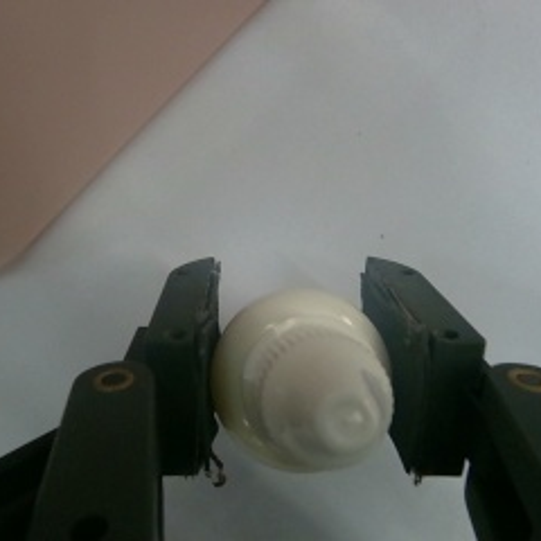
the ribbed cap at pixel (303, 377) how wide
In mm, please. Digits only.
21
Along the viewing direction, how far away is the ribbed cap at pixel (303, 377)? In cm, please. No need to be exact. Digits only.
7
